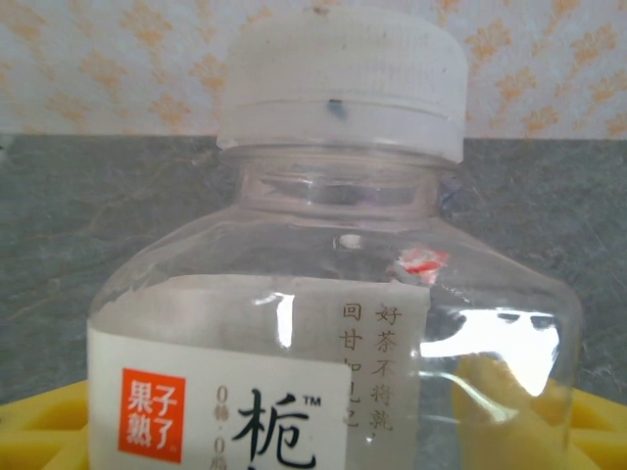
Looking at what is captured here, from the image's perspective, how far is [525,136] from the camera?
24.89 inches

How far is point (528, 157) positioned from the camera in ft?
2.002

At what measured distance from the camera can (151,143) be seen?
57.1 centimetres

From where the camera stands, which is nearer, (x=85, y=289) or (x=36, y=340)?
(x=36, y=340)

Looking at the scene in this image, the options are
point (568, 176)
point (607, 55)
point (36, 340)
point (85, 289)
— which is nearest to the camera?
point (36, 340)

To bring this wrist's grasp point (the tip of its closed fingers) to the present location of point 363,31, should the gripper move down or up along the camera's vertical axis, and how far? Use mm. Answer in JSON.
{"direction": "up", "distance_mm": 76}

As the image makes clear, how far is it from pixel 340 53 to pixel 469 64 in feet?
1.721

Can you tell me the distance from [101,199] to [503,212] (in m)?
0.555

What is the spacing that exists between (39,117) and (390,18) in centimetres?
64.3

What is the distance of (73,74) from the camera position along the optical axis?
1.656ft

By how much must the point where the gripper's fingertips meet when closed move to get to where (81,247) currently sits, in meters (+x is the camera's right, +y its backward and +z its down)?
(-0.282, -0.379, -0.021)

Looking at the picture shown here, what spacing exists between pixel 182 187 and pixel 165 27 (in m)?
0.197

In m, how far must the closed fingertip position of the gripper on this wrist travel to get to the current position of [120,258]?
0.439

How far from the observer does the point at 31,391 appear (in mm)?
384

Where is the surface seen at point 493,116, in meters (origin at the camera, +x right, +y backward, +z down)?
(0.286, -0.594, -0.186)

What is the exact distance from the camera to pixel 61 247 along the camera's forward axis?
0.471m

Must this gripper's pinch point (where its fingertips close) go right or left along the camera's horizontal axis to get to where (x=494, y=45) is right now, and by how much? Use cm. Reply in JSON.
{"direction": "right", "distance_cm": 24.0}

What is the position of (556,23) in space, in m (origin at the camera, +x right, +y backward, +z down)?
(0.310, -0.476, -0.264)

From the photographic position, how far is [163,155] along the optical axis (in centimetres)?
56.0

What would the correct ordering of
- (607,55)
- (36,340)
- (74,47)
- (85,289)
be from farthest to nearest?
(607,55) → (74,47) → (85,289) → (36,340)

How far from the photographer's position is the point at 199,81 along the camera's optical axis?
1.711ft

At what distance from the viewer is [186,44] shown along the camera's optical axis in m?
0.477

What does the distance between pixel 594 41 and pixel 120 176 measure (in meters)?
0.659

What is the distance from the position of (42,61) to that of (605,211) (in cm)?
80.2

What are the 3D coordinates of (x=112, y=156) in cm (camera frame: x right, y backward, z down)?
(-28.4, -55.3, -11.5)

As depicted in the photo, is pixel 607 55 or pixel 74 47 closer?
pixel 74 47

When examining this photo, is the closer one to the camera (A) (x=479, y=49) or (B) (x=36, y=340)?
(B) (x=36, y=340)
